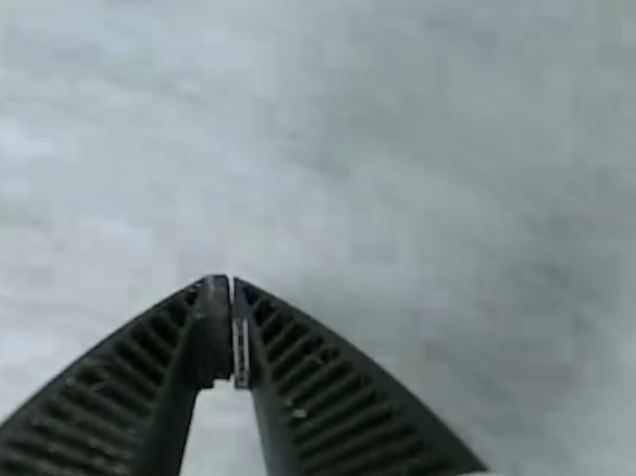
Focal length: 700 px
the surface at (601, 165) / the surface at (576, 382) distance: 55mm
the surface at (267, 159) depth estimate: 154mm
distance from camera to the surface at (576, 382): 183mm
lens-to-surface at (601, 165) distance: 164mm
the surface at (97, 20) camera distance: 140mm
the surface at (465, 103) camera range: 156mm
